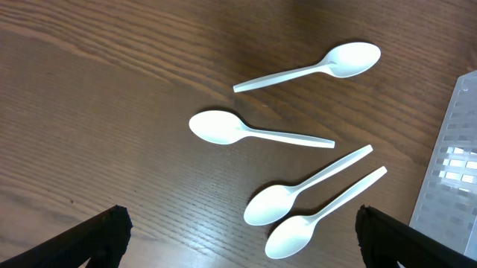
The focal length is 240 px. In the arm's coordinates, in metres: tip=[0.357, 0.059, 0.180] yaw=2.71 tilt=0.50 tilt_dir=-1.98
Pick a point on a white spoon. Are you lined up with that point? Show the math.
White spoon: at (288, 239)
Going straight down, the gripper lands at: (240, 169)
Error right in the picture ≈ 0.057 m
Error up in the picture ≈ -0.078 m
Picture right, in the arm's axes = (cos(yaw), sin(yaw)) = (cos(2.71), sin(2.71)) = (-0.908, 0.418)
Picture up, in the arm's axes = (-sin(yaw), cos(yaw)) = (-0.418, -0.908)
Move = error right * picture right + error up * picture up = 0.057 * (-0.908, 0.418) + (-0.078) * (-0.418, -0.908) = (-0.019, 0.095) m
New position = tip + move = (0.357, 0.059) + (-0.019, 0.095) = (0.338, 0.154) m
Distance to move = sqrt((-0.019)^2 + 0.095^2) = 0.097 m
Lined up (within 0.02 m)? 0.097 >= 0.02, so no
